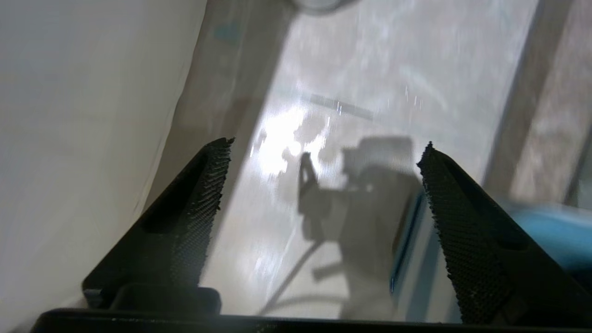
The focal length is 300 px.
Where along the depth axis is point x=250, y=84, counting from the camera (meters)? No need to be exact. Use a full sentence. The distance from the camera to point x=250, y=84 comes out to 0.29 m.
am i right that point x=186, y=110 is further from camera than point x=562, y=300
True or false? true
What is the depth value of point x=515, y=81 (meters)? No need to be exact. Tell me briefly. The depth of point x=515, y=81 is 0.27 m.
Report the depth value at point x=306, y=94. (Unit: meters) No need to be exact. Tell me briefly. Point x=306, y=94 has a depth from the camera of 0.29 m.
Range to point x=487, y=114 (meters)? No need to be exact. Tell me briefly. In camera coordinates, point x=487, y=114 has a depth of 0.27 m.
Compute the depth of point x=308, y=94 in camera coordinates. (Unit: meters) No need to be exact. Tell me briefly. Along the camera's viewing axis, point x=308, y=94 is 0.29 m out.
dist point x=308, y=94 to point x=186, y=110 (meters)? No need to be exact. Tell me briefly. Point x=308, y=94 and point x=186, y=110 are 0.12 m apart.
